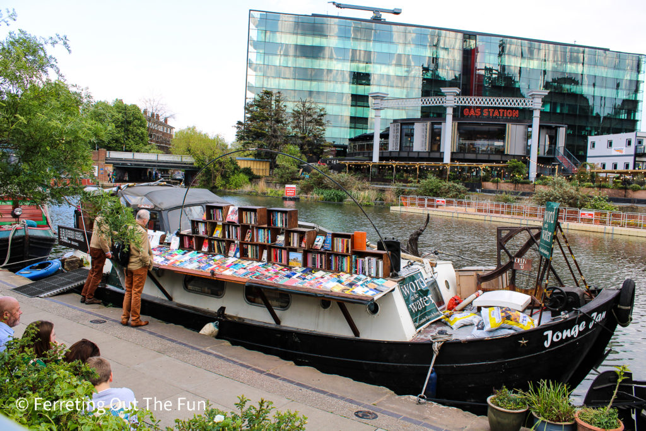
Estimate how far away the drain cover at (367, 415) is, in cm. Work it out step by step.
Edges: (354, 413), (377, 415)
Physical size ≈ 30.4 cm
Apparent size = √((377 − 354)² + (415 − 413)²) = 23 px
Focal length ≈ 450 px
Distance from the camera = focal length × physical size / apparent size = 450 × 30.4 / 23 = 594.8 cm
